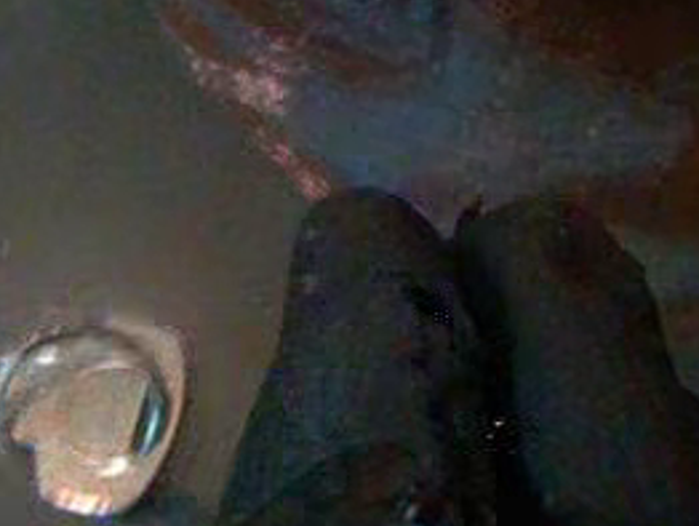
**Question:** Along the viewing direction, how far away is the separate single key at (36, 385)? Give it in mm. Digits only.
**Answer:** 149

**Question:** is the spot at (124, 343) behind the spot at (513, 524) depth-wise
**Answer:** yes

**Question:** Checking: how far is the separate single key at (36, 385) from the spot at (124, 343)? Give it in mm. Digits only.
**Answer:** 13

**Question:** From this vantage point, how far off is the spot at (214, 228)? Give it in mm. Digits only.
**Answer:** 153

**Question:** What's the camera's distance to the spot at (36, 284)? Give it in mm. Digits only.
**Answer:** 152

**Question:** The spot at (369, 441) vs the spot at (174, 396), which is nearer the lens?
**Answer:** spot at (369, 441)

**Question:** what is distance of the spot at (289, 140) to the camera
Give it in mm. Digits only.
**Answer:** 161

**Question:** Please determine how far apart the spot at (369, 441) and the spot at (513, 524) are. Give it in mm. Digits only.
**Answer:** 10

